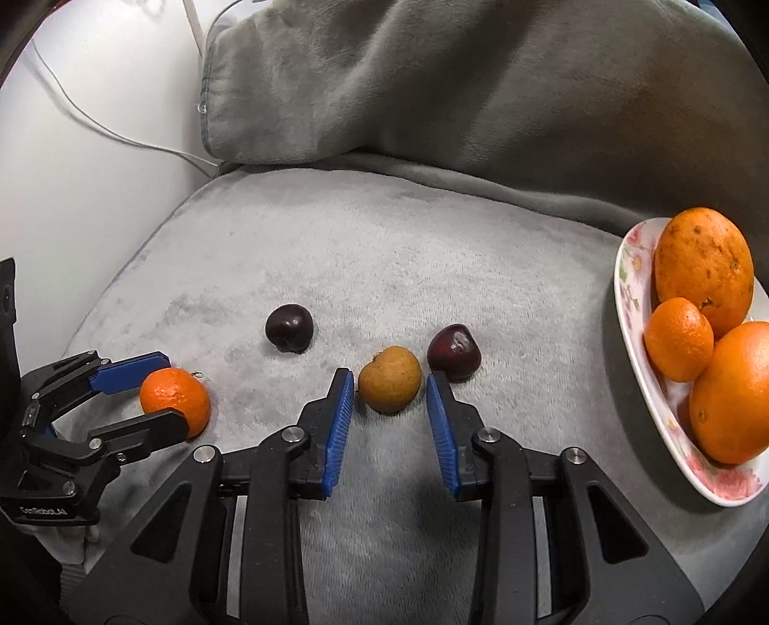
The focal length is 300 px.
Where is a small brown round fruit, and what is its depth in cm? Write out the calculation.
Location: (390, 381)
Endpoints: (367, 403), (415, 356)
Size in pixels = sqrt((415 - 367)**2 + (403 - 356)**2) = 67 px
Real size ~ 2.7 cm
Depth = focal length * real size / size in pixels = 300 * 2.7 / 67 = 12.1 cm
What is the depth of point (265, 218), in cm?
23.0
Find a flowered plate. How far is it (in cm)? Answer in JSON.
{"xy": [631, 256], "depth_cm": 11.5}
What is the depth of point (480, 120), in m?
0.175
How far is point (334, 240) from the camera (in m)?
0.194
